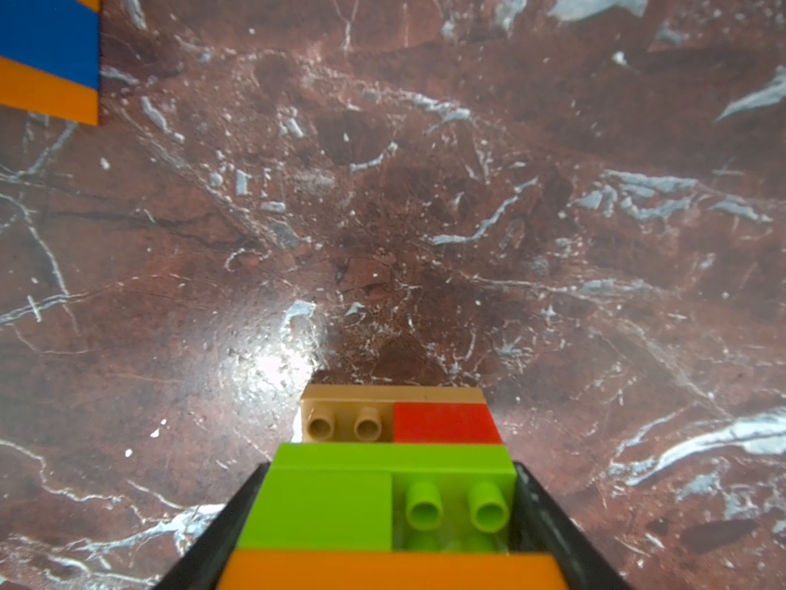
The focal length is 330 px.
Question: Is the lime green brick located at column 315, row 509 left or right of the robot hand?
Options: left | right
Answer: left

